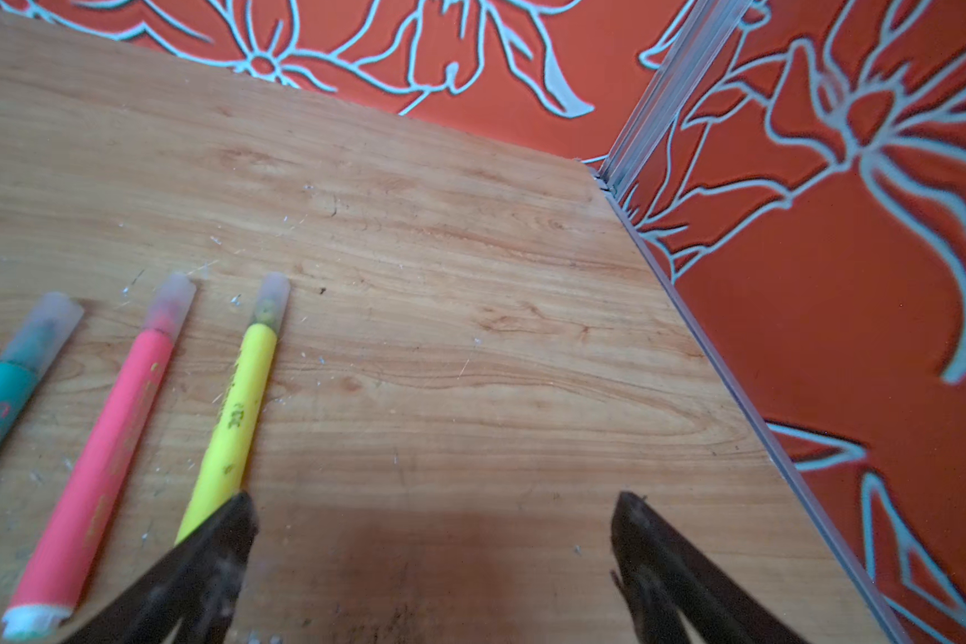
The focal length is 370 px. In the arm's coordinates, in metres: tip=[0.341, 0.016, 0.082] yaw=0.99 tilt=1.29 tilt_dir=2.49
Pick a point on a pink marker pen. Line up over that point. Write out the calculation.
Pink marker pen: pixel (59, 566)
Going straight down, the gripper lands at: (385, 582)
Error right in the picture ≈ -0.100 m
Error up in the picture ≈ -0.002 m
Picture right, in the arm's axes = (cos(yaw), sin(yaw)) = (cos(0.99), sin(0.99)) = (0.549, 0.836)
Picture up, in the arm's axes = (-sin(yaw), cos(yaw)) = (-0.836, 0.549)
Move = error right * picture right + error up * picture up = -0.100 * (0.549, 0.836) + (-0.002) * (-0.836, 0.549) = (-0.053, -0.085) m
Goal = tip + move = (0.341, 0.016) + (-0.053, -0.085) = (0.288, -0.069) m
Distance to move = sqrt((-0.053)^2 + (-0.085)^2) = 0.100 m
Lined up before moving (within 0.02 m)? 0.100 >= 0.02, so no
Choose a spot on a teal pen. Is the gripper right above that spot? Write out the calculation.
Teal pen: pixel (18, 371)
Going straight down, the gripper lands at: (385, 582)
Error right in the picture ≈ -0.150 m
Error up in the picture ≈ 0.055 m
Picture right, in the arm's axes = (cos(yaw), sin(yaw)) = (cos(0.99), sin(0.99)) = (0.549, 0.836)
Picture up, in the arm's axes = (-sin(yaw), cos(yaw)) = (-0.836, 0.549)
Move = error right * picture right + error up * picture up = -0.150 * (0.549, 0.836) + 0.055 * (-0.836, 0.549) = (-0.128, -0.095) m
Goal = tip + move = (0.341, 0.016) + (-0.128, -0.095) = (0.213, -0.079) m
Distance to move = sqrt((-0.128)^2 + (-0.095)^2) = 0.159 m
Lined up (within 0.02 m)? 0.159 >= 0.02, so no
